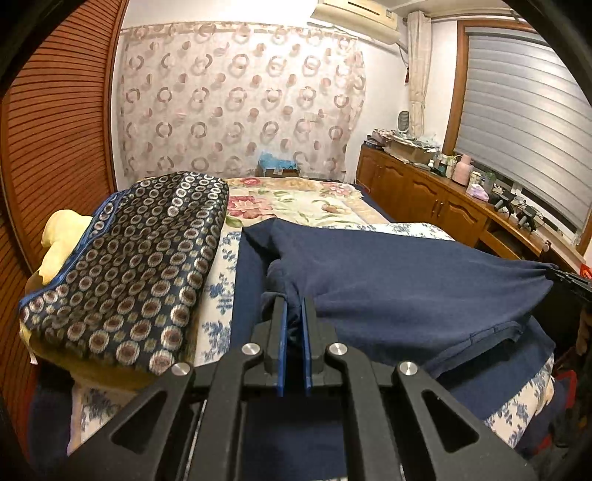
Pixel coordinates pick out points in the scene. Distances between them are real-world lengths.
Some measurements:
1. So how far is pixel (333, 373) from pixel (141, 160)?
7.2 ft
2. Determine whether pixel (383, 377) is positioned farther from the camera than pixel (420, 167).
no
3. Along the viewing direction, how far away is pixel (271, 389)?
0.2 ft
